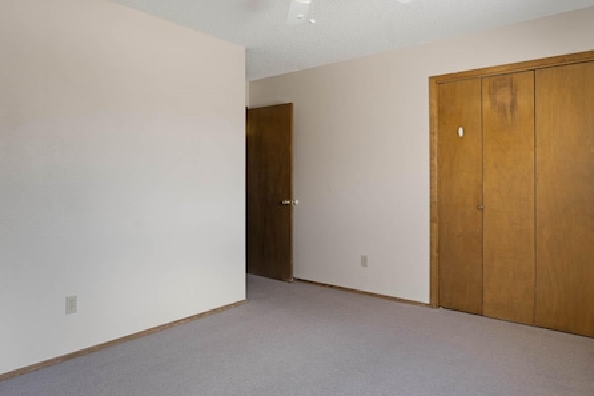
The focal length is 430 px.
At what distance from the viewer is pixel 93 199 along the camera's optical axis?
280 cm

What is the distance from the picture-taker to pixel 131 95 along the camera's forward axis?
299cm

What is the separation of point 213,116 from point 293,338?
190 centimetres

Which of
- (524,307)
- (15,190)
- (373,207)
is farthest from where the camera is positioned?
(373,207)

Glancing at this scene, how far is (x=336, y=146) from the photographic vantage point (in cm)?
461

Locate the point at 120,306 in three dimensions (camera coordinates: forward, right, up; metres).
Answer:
(3.00, -1.24, -0.75)

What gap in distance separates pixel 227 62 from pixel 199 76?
38 cm

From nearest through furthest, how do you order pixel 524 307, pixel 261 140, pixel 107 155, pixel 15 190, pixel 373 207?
pixel 15 190 → pixel 107 155 → pixel 524 307 → pixel 373 207 → pixel 261 140

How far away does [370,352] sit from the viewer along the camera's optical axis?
117 inches

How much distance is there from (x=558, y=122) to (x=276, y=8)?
2.25 metres

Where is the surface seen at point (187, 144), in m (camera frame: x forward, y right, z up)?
(3.44, -0.90, 0.43)

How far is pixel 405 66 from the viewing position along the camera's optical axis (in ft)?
13.4

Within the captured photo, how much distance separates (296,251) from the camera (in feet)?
16.5

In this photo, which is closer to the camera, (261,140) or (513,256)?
(513,256)

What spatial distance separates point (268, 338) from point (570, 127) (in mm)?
2692

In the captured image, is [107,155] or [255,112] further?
[255,112]

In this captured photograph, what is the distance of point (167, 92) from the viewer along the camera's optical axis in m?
3.26

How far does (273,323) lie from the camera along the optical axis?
352 cm

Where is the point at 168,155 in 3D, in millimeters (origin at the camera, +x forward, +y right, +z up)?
(3290, -1002, 333)

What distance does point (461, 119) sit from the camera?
383cm

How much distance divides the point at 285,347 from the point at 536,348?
1690 millimetres

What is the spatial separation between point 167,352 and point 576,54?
3.56 metres

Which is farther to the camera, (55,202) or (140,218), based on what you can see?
(140,218)
